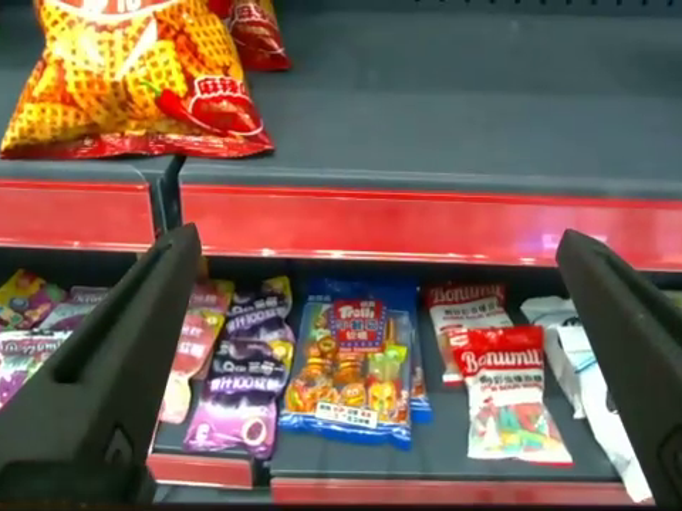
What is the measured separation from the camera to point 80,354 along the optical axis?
0.263 feet

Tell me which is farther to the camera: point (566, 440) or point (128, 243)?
point (566, 440)

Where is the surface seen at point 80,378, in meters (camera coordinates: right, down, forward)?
(-0.043, 0.020, 0.076)

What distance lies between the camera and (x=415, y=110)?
1.025ft

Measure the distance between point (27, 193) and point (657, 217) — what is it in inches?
13.44

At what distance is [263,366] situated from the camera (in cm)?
57.1

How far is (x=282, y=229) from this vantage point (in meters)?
0.251

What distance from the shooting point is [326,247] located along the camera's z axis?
0.253 meters

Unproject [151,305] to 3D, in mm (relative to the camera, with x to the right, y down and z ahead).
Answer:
(-38, 10, 92)

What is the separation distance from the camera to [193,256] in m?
0.120

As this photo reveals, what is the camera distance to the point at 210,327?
0.597 metres

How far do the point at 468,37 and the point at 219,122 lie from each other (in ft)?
0.876

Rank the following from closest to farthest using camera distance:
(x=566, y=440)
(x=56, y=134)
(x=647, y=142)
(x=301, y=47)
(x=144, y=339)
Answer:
(x=144, y=339), (x=56, y=134), (x=647, y=142), (x=301, y=47), (x=566, y=440)

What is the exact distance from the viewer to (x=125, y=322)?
3.43 inches

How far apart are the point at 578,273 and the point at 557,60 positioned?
33.3 cm

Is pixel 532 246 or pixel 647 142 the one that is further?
pixel 647 142

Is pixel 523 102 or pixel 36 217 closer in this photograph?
pixel 36 217

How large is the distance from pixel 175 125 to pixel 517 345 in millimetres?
506

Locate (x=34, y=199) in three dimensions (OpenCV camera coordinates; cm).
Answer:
(-16.9, -3.1, 25.7)

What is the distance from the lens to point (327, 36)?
410 millimetres

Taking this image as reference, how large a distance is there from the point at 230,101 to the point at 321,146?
0.184 feet

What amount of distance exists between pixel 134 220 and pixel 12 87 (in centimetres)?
17.1

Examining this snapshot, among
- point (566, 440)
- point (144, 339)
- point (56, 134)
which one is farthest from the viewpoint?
point (566, 440)
